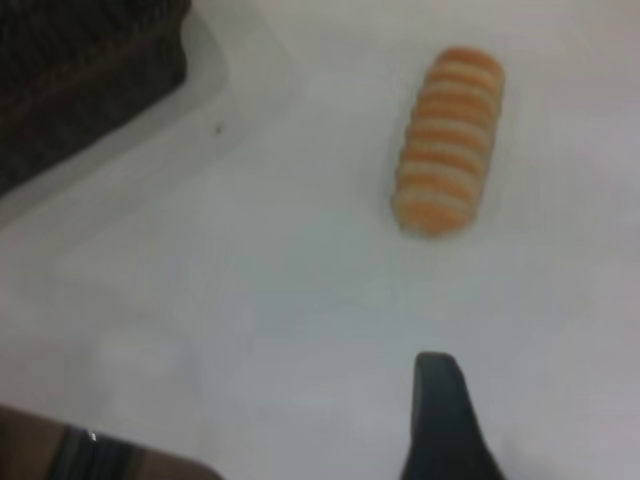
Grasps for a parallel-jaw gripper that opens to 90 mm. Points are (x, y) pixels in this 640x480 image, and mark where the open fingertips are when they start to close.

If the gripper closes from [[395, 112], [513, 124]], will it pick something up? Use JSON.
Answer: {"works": true}

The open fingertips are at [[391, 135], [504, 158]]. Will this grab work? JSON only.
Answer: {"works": true}

